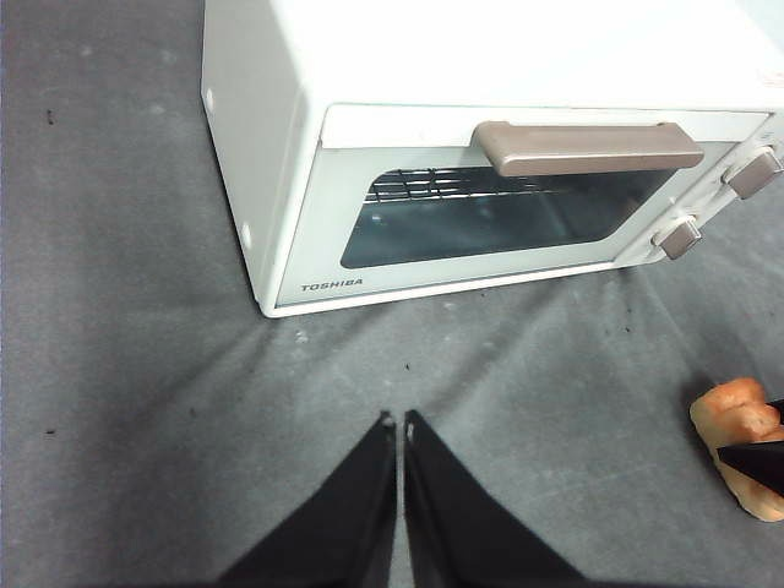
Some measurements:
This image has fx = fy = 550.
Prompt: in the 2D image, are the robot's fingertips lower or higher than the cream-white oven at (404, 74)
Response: lower

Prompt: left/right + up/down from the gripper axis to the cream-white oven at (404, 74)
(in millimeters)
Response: right 1 millimeter, then up 77 millimeters

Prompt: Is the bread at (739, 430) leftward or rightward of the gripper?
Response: right

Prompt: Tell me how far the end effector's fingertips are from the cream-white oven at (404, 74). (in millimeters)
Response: about 155 millimeters

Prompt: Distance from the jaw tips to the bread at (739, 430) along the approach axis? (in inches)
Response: about 9.5 inches

